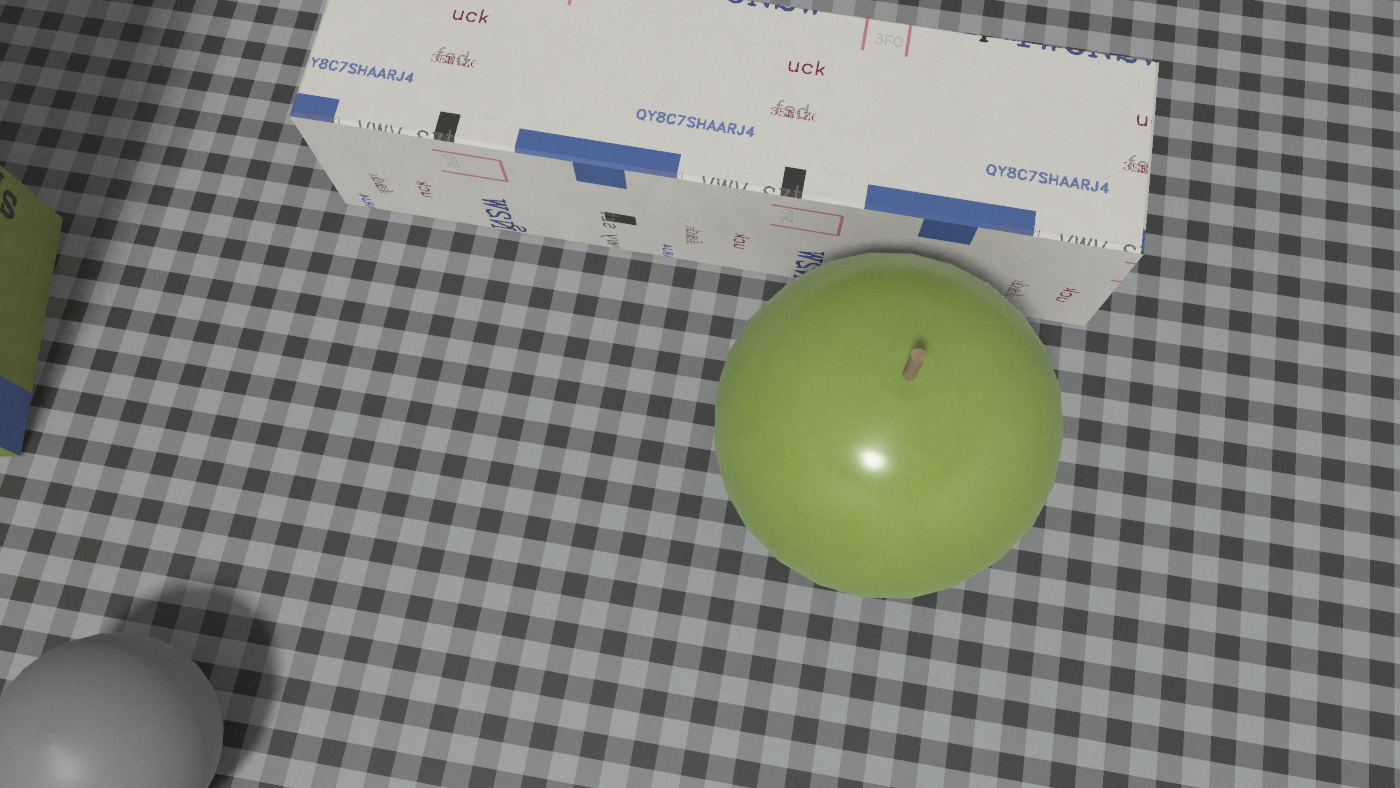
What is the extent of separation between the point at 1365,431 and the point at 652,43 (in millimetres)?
185

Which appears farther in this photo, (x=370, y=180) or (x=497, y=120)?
(x=370, y=180)

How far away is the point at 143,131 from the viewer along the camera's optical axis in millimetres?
302

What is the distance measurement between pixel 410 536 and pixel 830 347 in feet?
0.37

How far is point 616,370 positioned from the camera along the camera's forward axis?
11.09 inches

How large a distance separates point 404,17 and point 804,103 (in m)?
0.09

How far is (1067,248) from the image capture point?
0.812 feet

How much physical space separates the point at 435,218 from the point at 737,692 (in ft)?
0.44

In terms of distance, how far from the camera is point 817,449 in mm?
214

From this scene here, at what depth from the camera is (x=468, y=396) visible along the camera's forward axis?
28.0cm

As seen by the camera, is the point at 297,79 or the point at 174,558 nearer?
the point at 174,558

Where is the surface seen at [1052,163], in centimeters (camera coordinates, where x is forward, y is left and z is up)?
(24.9, -7.4, 4.8)

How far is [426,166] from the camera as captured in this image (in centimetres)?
26.7

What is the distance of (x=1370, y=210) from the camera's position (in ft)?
0.96

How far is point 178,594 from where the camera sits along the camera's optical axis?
10.50 inches

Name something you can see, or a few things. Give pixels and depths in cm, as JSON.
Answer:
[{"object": "ball", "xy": [110, 718], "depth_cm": 21.9}]

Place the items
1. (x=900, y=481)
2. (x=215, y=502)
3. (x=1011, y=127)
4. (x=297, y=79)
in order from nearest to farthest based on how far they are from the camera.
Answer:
(x=900, y=481)
(x=1011, y=127)
(x=215, y=502)
(x=297, y=79)

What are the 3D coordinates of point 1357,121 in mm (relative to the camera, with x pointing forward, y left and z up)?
(299, -165, 68)
